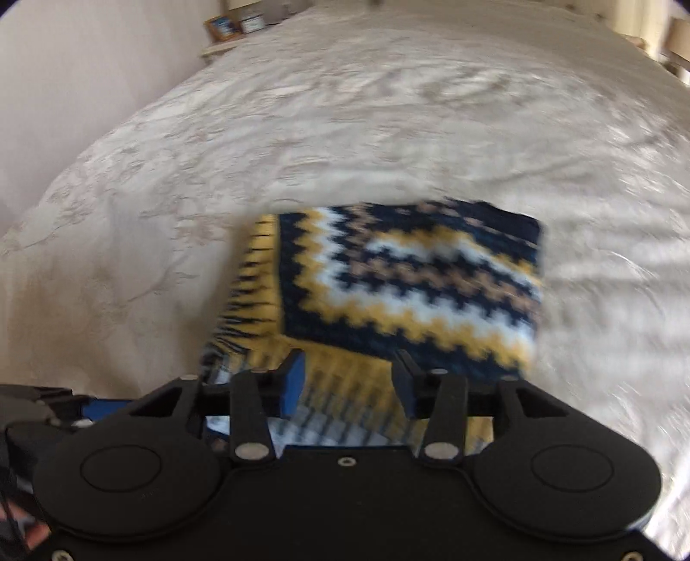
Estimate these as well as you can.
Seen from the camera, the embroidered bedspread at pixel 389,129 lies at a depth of 15 inches.
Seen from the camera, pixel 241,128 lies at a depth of 17 inches.
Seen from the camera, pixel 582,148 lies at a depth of 13 inches.
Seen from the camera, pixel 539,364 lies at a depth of 8 inches.
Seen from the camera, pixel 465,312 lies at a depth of 7 inches.
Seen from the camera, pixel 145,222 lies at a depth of 13 inches.
